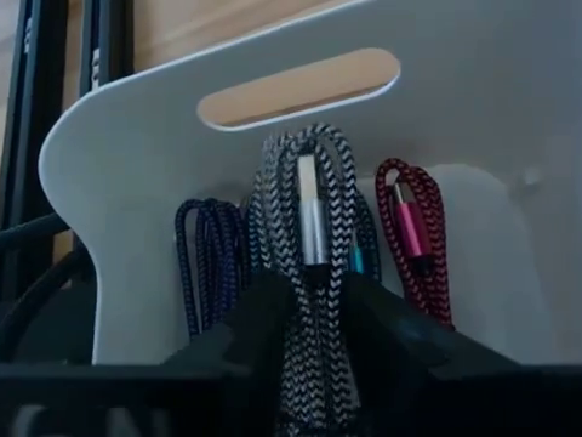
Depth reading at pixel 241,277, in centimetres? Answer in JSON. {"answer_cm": 12.4}
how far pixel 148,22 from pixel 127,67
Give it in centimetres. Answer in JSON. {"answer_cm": 2.9}
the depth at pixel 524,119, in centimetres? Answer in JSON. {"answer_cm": 12.5}
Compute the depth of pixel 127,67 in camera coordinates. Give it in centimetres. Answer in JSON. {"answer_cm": 21.0}
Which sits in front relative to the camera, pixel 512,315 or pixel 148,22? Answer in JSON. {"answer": "pixel 512,315"}
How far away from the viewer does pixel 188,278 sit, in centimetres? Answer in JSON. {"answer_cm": 13.6}
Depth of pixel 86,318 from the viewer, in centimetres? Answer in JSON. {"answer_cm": 16.3}
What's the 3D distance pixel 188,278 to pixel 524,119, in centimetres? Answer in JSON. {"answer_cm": 12.2}
